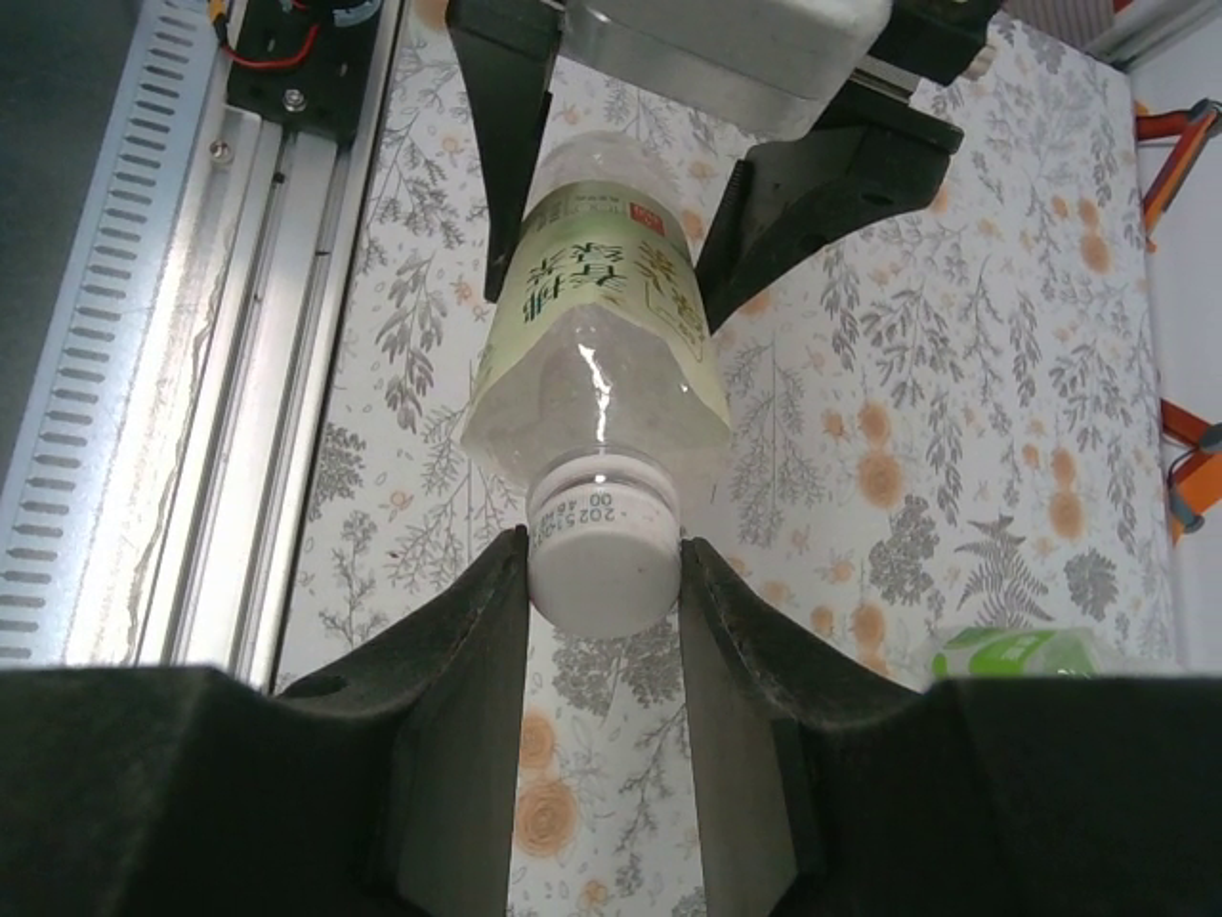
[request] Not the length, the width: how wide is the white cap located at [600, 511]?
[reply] 2.8 cm.
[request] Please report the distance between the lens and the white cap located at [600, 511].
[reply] 14.0 cm.
